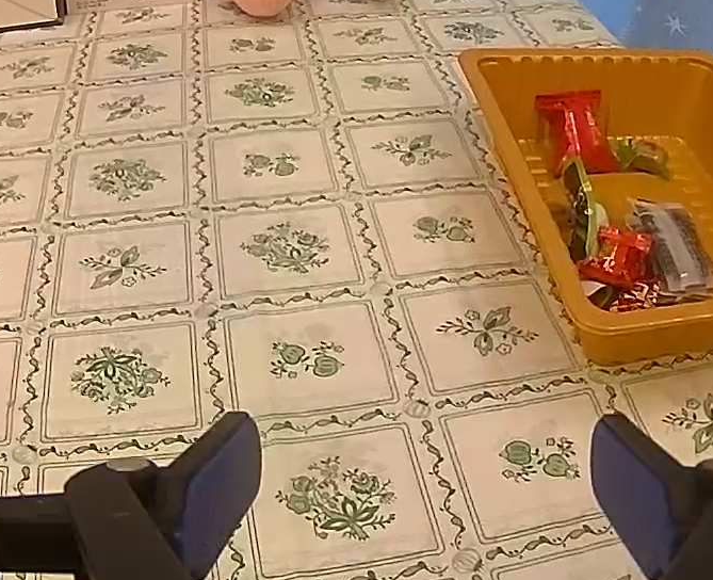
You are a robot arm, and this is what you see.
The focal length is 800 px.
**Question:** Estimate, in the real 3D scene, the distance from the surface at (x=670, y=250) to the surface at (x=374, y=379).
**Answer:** 20.0 centimetres

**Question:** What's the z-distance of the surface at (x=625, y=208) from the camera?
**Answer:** 52.8 centimetres

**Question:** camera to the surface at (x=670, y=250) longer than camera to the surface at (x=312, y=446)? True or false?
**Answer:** true

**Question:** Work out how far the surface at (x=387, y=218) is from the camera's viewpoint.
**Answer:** 51.3 centimetres

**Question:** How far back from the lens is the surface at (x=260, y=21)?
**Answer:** 70.3 centimetres

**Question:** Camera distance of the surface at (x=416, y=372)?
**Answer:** 42.3 centimetres

